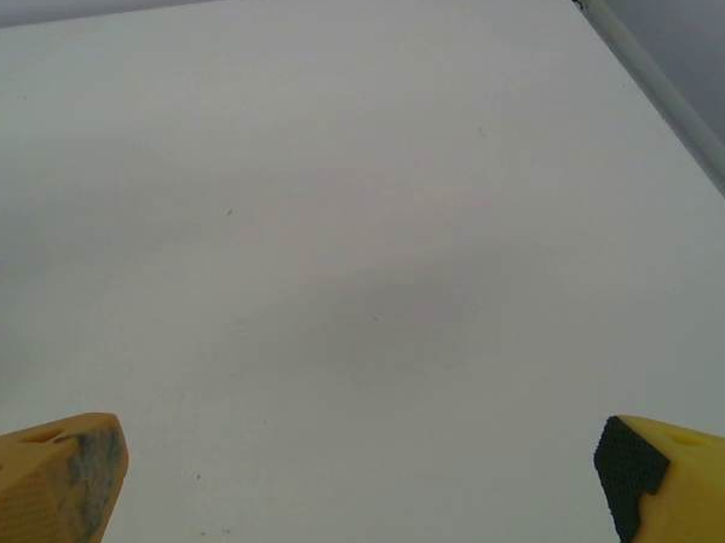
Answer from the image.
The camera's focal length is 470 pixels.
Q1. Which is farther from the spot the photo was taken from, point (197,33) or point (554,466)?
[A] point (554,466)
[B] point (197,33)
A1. [B]

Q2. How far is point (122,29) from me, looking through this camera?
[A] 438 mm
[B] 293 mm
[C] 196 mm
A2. [A]

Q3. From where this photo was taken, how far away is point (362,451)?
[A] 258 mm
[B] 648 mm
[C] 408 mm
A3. [A]

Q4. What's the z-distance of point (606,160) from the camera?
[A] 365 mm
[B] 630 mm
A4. [A]

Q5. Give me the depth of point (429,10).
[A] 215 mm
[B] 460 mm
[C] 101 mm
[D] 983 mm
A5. [B]

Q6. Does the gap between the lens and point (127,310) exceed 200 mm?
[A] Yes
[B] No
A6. [A]

